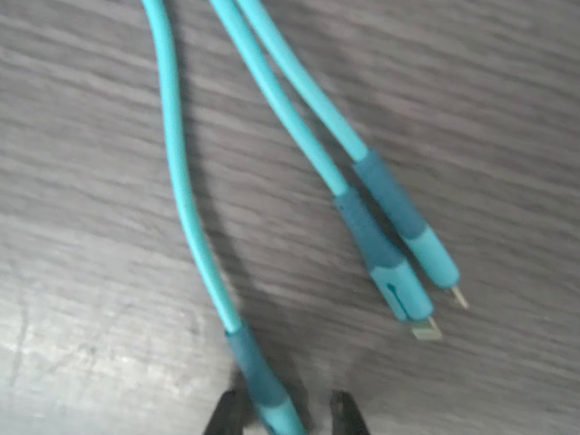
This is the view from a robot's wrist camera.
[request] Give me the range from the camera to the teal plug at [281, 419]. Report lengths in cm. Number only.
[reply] 9.0
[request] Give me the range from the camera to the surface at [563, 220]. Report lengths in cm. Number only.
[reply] 8.7
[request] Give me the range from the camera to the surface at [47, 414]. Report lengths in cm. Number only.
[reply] 10.5
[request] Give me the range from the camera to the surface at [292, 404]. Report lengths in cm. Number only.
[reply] 9.4
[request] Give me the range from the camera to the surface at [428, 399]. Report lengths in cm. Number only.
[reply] 10.1
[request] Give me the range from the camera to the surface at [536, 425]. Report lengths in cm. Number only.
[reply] 10.2
